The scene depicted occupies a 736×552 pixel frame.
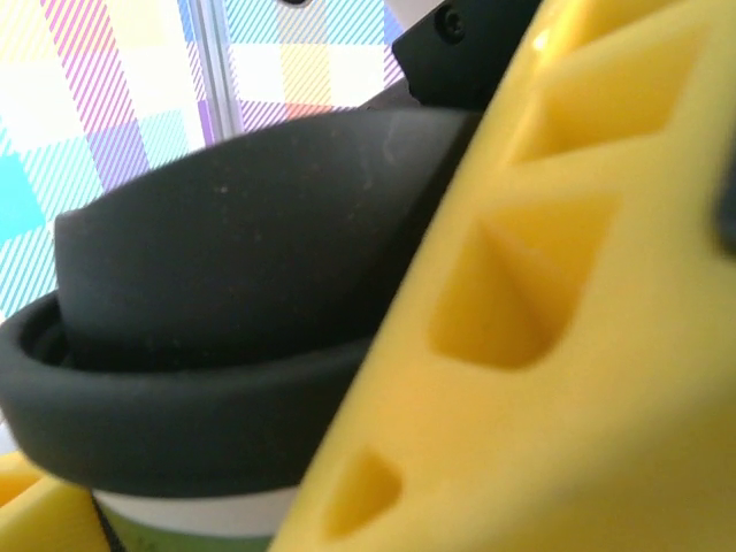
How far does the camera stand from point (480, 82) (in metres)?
0.07

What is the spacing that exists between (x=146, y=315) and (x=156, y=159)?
0.72 metres

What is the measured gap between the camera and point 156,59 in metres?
0.66

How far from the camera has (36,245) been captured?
54.9 centimetres

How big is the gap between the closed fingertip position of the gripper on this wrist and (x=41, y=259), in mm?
618

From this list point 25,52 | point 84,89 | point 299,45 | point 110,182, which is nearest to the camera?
point 25,52

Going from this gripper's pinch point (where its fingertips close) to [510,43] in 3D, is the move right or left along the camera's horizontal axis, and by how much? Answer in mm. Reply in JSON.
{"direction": "right", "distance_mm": 19}

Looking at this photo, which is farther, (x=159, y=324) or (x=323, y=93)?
(x=323, y=93)

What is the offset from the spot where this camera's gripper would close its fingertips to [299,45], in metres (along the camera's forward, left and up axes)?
(0.605, 0.097, 0.396)

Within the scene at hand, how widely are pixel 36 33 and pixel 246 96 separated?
321mm

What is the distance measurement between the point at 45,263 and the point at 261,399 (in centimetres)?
64.3

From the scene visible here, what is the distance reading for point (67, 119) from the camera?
1.821 ft

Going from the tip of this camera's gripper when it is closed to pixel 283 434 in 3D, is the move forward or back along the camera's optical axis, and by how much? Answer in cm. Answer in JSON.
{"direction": "back", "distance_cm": 4.3}

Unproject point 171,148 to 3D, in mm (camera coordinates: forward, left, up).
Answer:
(718, 303, 206)

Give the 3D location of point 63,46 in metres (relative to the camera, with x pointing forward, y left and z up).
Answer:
(0.536, 0.357, 0.277)

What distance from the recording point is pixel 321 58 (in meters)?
0.69

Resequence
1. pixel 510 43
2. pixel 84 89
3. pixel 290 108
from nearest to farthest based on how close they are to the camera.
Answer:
pixel 510 43
pixel 84 89
pixel 290 108

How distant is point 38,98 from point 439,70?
24.47 inches

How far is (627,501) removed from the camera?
0.02 metres

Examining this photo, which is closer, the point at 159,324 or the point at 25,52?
the point at 159,324

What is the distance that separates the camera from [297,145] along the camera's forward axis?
61 millimetres

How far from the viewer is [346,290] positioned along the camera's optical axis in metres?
0.06

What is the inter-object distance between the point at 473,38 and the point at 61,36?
2.130 ft

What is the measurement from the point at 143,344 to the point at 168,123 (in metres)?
0.74

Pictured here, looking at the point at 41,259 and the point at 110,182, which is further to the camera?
the point at 110,182

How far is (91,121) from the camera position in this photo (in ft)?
1.92

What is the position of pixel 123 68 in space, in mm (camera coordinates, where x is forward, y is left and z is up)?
(614, 327, 287)
